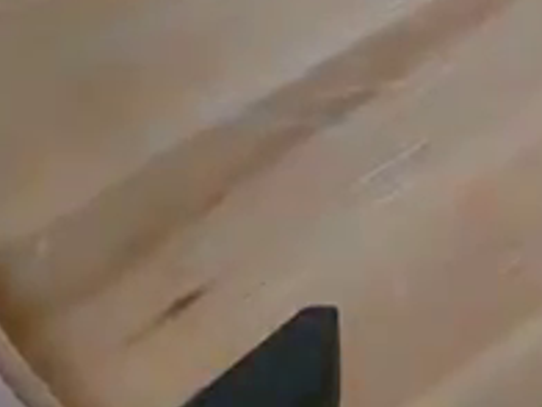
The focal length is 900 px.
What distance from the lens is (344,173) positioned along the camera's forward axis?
0.676 ft

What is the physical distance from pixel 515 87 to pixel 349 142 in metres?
0.044

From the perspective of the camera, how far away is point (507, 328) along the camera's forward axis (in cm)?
22.8

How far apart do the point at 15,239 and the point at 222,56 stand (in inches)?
2.26

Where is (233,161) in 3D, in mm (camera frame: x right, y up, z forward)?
(-8, 9, 199)

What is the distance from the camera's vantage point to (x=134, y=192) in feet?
0.643

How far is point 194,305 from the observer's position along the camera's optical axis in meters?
0.206

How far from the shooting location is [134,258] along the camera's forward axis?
20.0 cm

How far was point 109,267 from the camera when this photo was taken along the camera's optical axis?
7.83 inches

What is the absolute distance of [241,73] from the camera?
195 millimetres

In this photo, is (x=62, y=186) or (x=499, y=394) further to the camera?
(x=499, y=394)

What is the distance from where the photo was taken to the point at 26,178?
190 millimetres

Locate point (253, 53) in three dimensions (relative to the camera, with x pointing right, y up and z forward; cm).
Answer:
(-0.3, 3.2, 19.4)

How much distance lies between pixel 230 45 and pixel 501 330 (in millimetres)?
102

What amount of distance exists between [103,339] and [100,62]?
6.1 cm

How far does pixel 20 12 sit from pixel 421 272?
108 mm

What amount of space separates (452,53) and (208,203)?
0.066 m

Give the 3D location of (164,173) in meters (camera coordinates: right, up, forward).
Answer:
(-0.022, 0.007, 0.196)

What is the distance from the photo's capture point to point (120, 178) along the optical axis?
194mm
